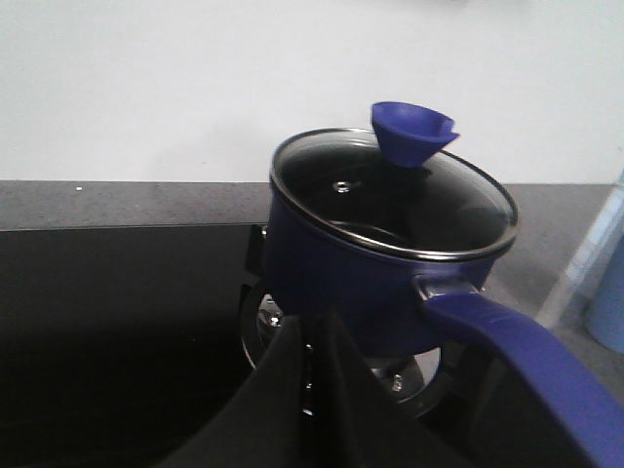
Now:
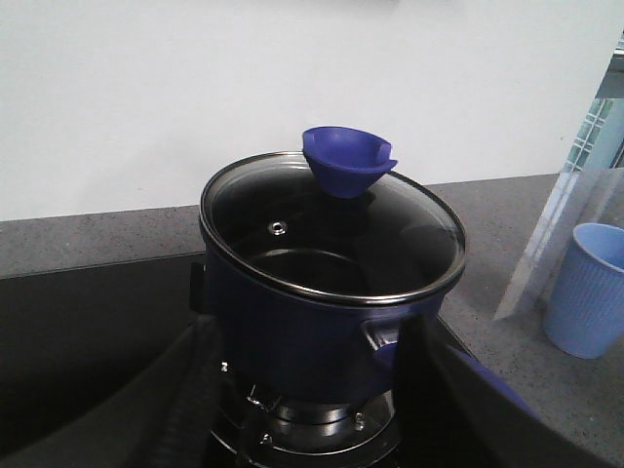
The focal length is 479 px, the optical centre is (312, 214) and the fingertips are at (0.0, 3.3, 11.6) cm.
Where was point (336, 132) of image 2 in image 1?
[402, 107]
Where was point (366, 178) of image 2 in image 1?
[428, 146]
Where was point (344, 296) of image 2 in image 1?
[398, 249]
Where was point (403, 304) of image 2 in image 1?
[453, 262]
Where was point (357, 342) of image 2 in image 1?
[407, 294]
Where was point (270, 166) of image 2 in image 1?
[335, 140]
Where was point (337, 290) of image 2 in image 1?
[393, 243]
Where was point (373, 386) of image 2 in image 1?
[417, 343]
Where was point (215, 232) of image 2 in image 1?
[285, 188]
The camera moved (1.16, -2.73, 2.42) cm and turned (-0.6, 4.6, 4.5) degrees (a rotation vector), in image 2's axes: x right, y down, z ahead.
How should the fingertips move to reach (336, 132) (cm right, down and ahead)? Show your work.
Match in image 1: (402, 107)
Lens distortion: small
With the camera's turn undone = (402, 107) rotated by (0.6, -4.6, -4.5) degrees = (354, 98)
Disparity in y = 98 - 132 = -34 px
Pixels from centre = 98 - 214 = -116 px
Depth = (focal length * move down - pixels from centre * move ahead) / disparity = (479 * (-2.73) - (-116) * 2.42) / (-34) = (-1307.67 - (-280.72)) / (-34) = -1026.95 / (-34) = 30.2 cm
Right of the camera = (x - centre x) * depth / focal length = (336 - 312) * 30.2 / 479 = 1.5 cm
Down from the camera = (y - centre y) * depth / focal length = (132 - 214) * 30.2 / 479 = -5.2 cm
Offset = (right, down, depth) - fingertips = (1.5, -5.2, 30.2) - (0.0, 3.3, 11.6) = (1.5, -8.5, 18.6) cm
Between the fingers? no
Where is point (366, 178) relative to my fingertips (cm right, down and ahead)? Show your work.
Match in image 1: (428, 146)
Lens distortion: small
With the camera's turn undone = (428, 146) rotated by (0.6, -4.6, -4.5) degrees = (382, 135)
Disparity in y = 135 - 178 = -43 px
Pixels from centre = 135 - 214 = -79 px
Depth = (focal length * move down - pixels from centre * move ahead) / disparity = (479 * (-2.73) - (-79) * 2.42) / (-43) = (-1307.67 - (-191.18)) / (-43) = -1116.49 / (-43) = 26.0 cm
Right of the camera = (x - centre x) * depth / focal length = (366 - 312) * 26.0 / 479 = 2.9 cm
Down from the camera = (y - centre y) * depth / focal length = (178 - 214) * 26.0 / 479 = -2.0 cm
Offset = (right, down, depth) - fingertips = (2.9, -2.0, 26.0) - (0.0, 3.3, 11.6) = (2.9, -5.3, 14.4) cm
Between the fingers? no
